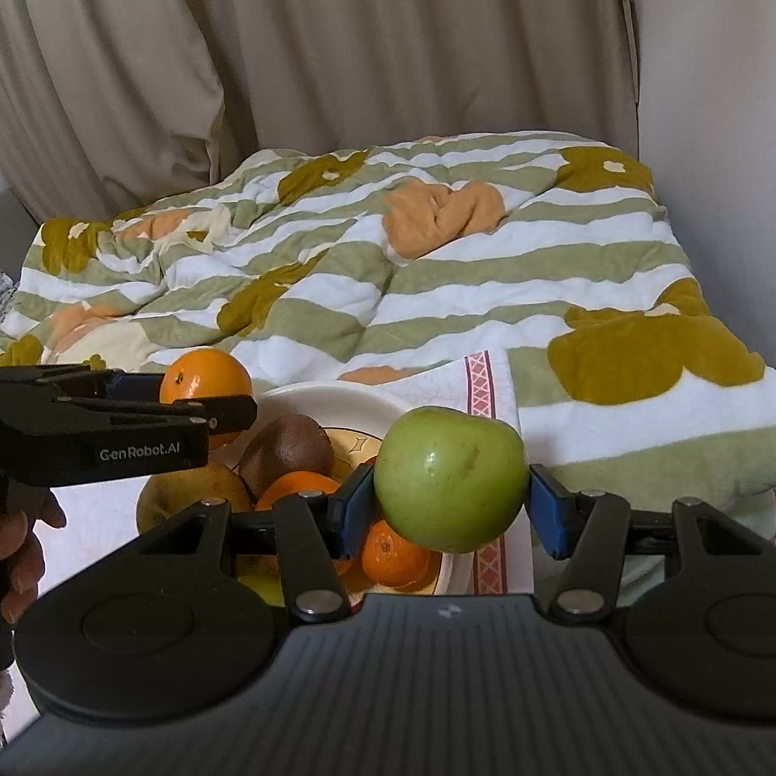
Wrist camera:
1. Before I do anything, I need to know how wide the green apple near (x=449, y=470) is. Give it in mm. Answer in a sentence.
From the image, the width of the green apple near (x=449, y=470) is estimated at 45 millimeters.
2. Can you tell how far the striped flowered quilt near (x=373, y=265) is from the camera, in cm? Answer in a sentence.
The estimated depth of the striped flowered quilt near (x=373, y=265) from the camera is 68.7 centimeters.
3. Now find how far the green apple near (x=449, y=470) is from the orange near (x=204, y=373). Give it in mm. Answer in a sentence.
The 3D distance between the orange near (x=204, y=373) and the green apple near (x=449, y=470) comes to 164 millimeters.
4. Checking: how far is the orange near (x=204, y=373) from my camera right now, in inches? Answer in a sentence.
The orange near (x=204, y=373) sits 8.4 inches from the camera.
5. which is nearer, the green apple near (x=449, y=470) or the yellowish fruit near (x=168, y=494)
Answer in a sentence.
Out of the green apple near (x=449, y=470) and the yellowish fruit near (x=168, y=494), closest to the camera is the green apple.
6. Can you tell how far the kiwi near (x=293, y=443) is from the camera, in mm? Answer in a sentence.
Measured from the camera, the kiwi near (x=293, y=443) is 238 millimeters away.
